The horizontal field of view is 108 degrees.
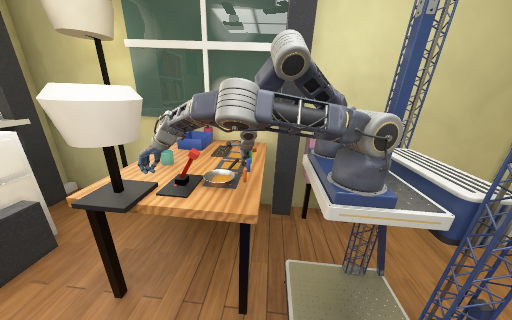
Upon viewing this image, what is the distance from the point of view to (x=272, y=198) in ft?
6.74

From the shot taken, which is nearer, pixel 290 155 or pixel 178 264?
pixel 178 264

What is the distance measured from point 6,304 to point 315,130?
1.97 metres

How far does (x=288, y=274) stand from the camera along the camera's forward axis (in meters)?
1.16

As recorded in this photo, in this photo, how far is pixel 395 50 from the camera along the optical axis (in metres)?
1.55

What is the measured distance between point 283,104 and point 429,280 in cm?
182.1

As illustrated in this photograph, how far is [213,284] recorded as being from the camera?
126.3 centimetres

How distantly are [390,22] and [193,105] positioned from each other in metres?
1.88

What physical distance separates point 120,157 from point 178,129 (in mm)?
2020

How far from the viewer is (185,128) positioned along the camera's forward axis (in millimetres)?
613

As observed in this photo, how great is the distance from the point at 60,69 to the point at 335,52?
8.670ft

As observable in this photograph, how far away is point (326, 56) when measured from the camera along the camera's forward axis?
1611 millimetres

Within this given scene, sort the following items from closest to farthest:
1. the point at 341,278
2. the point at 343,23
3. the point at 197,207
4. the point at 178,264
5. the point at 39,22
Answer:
the point at 197,207, the point at 341,278, the point at 178,264, the point at 343,23, the point at 39,22

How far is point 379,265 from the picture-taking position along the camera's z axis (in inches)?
45.09

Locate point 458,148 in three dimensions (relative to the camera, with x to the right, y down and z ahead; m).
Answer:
(1.933, -0.110, 1.776)

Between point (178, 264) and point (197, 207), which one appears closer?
point (197, 207)

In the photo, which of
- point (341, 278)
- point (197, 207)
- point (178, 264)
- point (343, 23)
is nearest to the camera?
point (197, 207)

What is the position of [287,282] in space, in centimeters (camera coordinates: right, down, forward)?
(18.8, 73.2, 111.2)

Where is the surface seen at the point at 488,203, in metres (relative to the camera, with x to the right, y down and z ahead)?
(0.574, 0.107, 0.459)

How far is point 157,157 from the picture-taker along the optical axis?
0.70 meters

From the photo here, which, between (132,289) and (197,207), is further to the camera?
(132,289)

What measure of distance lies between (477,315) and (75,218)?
2723mm

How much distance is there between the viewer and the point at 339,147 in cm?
73.6
